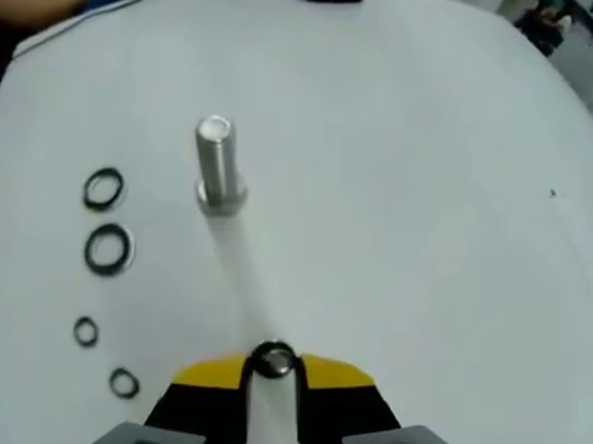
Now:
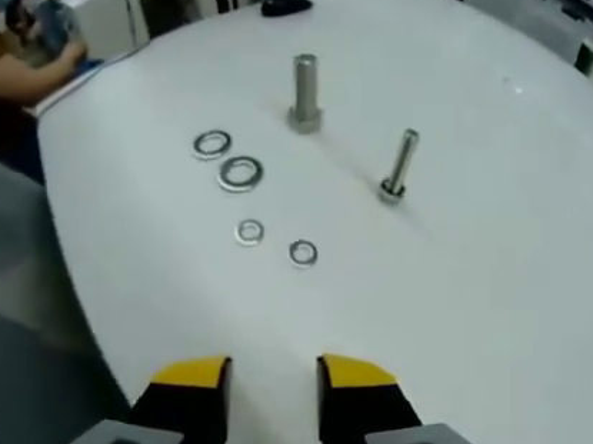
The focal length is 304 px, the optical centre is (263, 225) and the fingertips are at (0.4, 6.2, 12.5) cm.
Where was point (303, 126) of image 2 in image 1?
[212, 206]
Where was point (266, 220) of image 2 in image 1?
[105, 326]
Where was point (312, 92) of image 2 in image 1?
[226, 173]
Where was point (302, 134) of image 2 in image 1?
[207, 215]
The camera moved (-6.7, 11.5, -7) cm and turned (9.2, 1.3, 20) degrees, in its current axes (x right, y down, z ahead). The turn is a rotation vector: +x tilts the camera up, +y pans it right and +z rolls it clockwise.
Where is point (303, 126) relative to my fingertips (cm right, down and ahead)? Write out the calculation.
Same point in image 1: (212, 206)
Lens distortion: small
Corrected for the turn = (212, 206) rotated by (-9.2, -1.3, -20) degrees = (210, 274)
Shift in y = 274 - 126 = 148 px
Pixels from centre = 274 - 225 = 49 px
Depth = (focal length · move down - pixels from centre · move ahead) / shift = (304 · 11.5 - 49 · (-7)) / 148 = (3496 - (-343)) / 148 = 3839 / 148 = 25.9 cm
Right of the camera ≈ 3.6 cm
Down from the camera ≈ -8.8 cm
From the fingertips = (right, down, depth) - fingertips = (3.6, -8.8, 25.9) - (0.4, 6.2, 12.5) = (3.2, -15.0, 13.4) cm
Is that point where the fingertips would close? no
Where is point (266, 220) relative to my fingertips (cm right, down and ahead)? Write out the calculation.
Same point in image 1: (105, 326)
Lens distortion: too large to triangulate
Estimated depth ≈ 20.7 cm
Right of the camera = (x - centre x) · depth / focal length = (266 - 263) · 20.7 / 304 = 0.2 cm
Down from the camera = (y - centre y) · depth / focal length = (220 - 225) · 20.7 / 304 = -0.3 cm
From the fingertips = (right, down, depth) - fingertips = (0.2, -0.3, 20.7) - (0.4, 6.2, 12.5) = (-0.2, -6.5, 8.2) cm
Is that point where the fingertips would close? no
